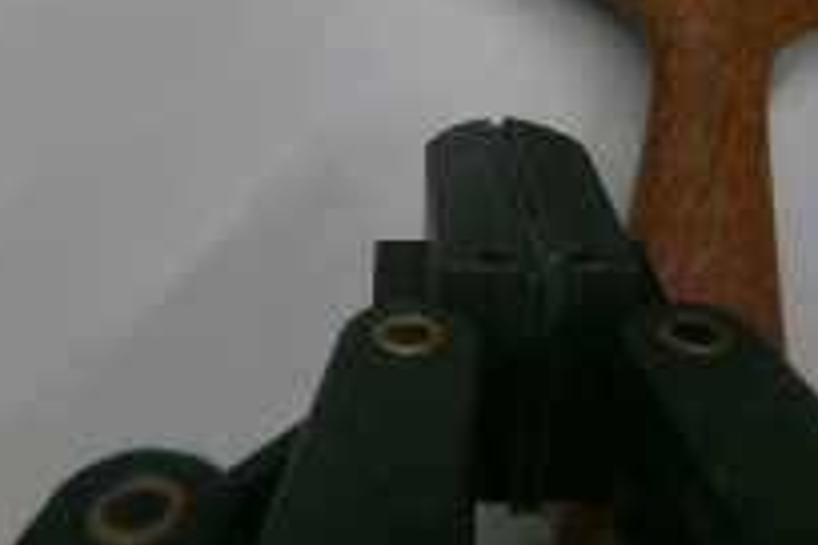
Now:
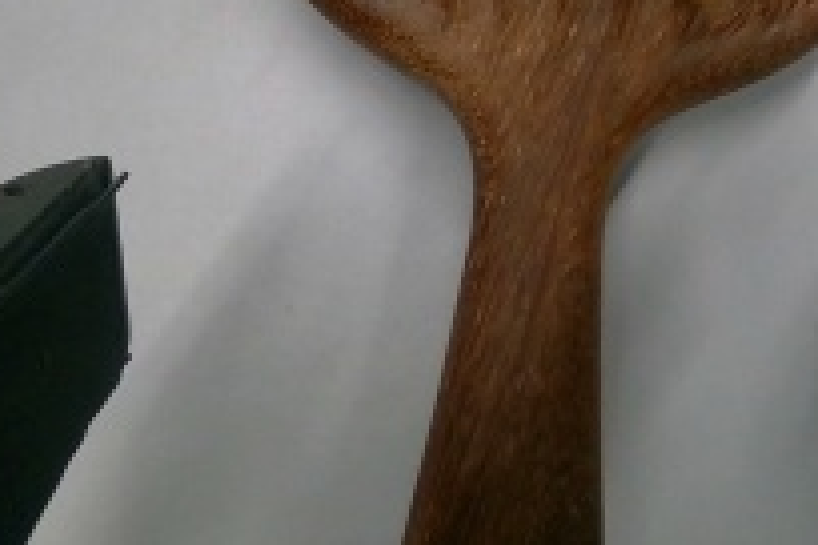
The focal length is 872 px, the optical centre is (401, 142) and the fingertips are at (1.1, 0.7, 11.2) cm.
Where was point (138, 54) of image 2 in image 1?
out of view
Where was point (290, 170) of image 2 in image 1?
[474, 71]
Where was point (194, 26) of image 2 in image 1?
out of view
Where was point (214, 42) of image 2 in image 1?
out of view
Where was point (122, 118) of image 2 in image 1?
[328, 24]
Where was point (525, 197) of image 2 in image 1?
[704, 63]
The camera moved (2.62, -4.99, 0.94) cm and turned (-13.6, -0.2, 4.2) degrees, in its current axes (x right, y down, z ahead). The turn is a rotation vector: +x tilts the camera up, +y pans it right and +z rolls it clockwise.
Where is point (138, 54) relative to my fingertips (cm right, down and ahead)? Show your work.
In image 1: out of view, so can't triangulate
Depth by eye ≈ 13.1 cm
Right of the camera = (x − centre x) × depth ÷ focal length = (138 − 401) × 13.1 ÷ 872 = -4.0 cm
Down from the camera = (y − centre y) × depth ÷ focal length = (54 − 142) × 13.1 ÷ 872 = -1.3 cm
Offset = (right, down, depth) − fingertips = (-4.0, -1.3, 13.1) − (1.1, 0.7, 11.2) = (-5.1, -2.0, 1.9) cm
Between the fingers? no
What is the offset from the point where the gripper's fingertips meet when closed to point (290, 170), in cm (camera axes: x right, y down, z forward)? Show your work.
In image 1: (474, 71)
Lens distortion: small
Corrected for the turn = (474, 71) rotated by (13.6, 0.2, -4.2) degrees = (467, -151)
Disparity in y = -151 − 170 = -321 px
Pixels from centre = -151 − 142 = -293 px
Depth = (focal length × move down − pixels from centre × move ahead) ÷ disparity = (872 × (-4.99) − (-293) × 0.94) ÷ (-321) = (-4351.28 − (-275.42)) ÷ (-321) = -4075.86 ÷ (-321) = 12.7 cm
Right of the camera = (x − centre x) × depth ÷ focal length = (290 − 401) × 12.7 ÷ 872 = -1.6 cm
Down from the camera = (y − centre y) × depth ÷ focal length = (170 − 142) × 12.7 ÷ 872 = 0.4 cm
Offset = (right, down, depth) − fingertips = (-1.6, 0.4, 12.7) − (1.1, 0.7, 11.2) = (-2.7, -0.3, 1.5) cm
Between the fingers? maybe
